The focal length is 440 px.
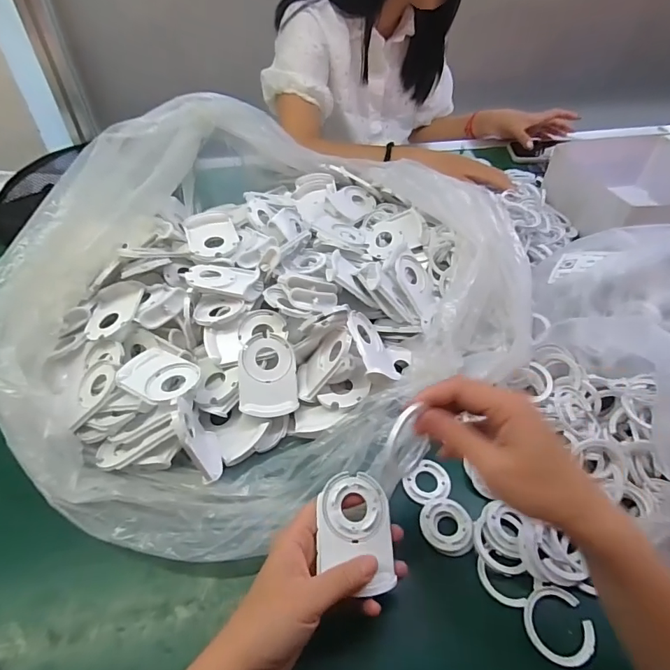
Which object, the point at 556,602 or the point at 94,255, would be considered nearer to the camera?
the point at 556,602

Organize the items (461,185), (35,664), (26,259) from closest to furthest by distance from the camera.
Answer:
(35,664)
(26,259)
(461,185)

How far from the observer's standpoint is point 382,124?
3.285 feet

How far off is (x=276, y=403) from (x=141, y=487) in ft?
0.457

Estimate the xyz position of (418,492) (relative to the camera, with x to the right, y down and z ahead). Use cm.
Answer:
(7.8, 14.7, 41.0)

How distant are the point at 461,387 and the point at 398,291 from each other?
0.247 metres

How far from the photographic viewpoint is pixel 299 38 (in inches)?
30.54

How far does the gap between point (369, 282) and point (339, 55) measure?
1.813ft

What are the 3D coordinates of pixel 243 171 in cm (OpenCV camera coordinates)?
(-14.9, -26.6, 71.5)

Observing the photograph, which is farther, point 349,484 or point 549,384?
point 549,384

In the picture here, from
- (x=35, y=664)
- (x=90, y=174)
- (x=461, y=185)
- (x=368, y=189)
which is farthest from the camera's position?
(x=368, y=189)

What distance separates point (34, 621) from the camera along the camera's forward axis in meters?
0.340

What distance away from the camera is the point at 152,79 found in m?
1.445

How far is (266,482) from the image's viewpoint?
405 millimetres

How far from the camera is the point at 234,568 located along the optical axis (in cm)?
37.5

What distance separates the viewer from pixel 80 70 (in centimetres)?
140.7

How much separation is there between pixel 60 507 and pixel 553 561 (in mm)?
420

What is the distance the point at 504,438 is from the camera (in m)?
0.285

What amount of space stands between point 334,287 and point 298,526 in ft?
0.874

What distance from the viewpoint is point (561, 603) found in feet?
1.136

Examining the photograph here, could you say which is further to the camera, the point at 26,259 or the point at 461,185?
the point at 461,185

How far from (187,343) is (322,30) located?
645 millimetres

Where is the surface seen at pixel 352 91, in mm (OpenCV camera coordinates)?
(34, -490, 881)
